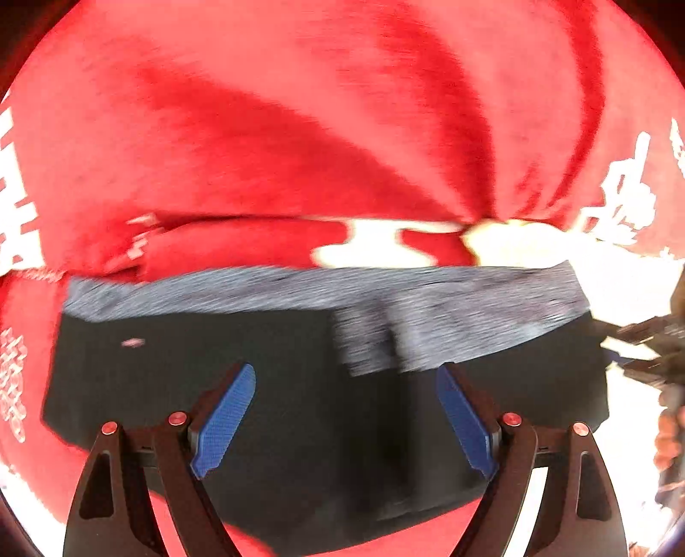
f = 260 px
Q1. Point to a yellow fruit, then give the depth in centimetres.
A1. not in this picture

Q2. At which pixel can you see the black pants, and how far away, in centimetres?
A2. (x=278, y=386), 17.4 centimetres

Q3. What is the depth value of the surface at (x=270, y=391)? Use centimetres. Just the number.
A3. 17.3

Q4. Find the blue-grey patterned waistband and give the pixel.
A4. (x=257, y=287)

